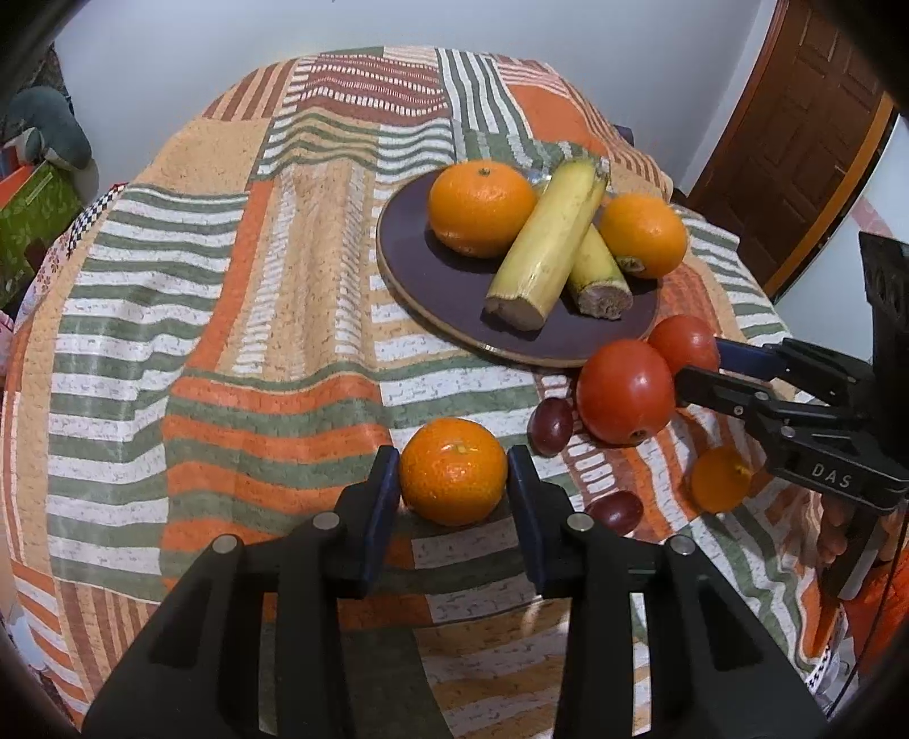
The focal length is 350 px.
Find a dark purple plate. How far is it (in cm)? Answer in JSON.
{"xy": [440, 283], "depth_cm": 19.3}
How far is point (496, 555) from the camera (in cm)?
12.1
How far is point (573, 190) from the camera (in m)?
0.168
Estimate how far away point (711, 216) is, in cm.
152.8
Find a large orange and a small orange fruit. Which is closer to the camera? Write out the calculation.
Large orange: at (642, 232), depth: about 18.4 cm
Small orange fruit: at (453, 463), depth: about 10.2 cm
Comparison: 10.2 < 18.4
Closer: small orange fruit
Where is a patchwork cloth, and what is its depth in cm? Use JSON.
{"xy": [219, 360], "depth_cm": 15.1}
